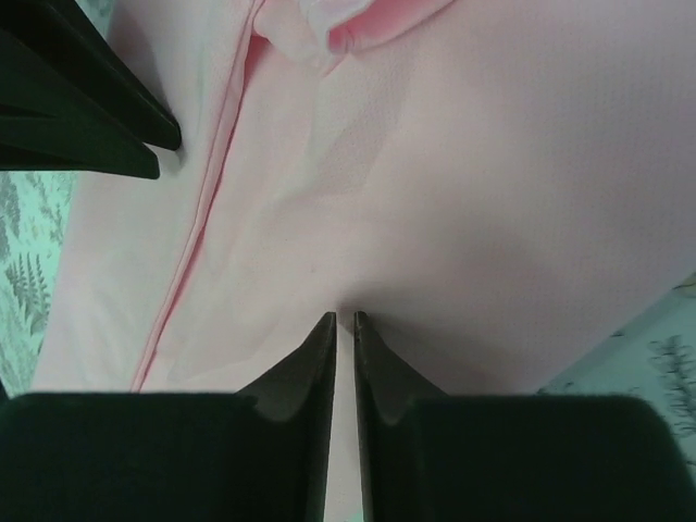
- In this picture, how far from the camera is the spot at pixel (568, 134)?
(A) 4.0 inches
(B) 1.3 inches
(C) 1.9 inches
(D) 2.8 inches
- (A) 4.0 inches
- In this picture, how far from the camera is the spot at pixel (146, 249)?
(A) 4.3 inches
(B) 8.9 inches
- (B) 8.9 inches
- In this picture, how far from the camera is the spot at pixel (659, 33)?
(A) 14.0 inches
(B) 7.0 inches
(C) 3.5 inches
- (C) 3.5 inches
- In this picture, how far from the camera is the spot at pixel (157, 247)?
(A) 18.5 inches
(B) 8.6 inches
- (B) 8.6 inches
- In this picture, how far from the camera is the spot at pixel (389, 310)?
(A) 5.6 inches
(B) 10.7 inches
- (A) 5.6 inches
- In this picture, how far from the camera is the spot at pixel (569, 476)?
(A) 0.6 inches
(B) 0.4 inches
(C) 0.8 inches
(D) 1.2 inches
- (D) 1.2 inches
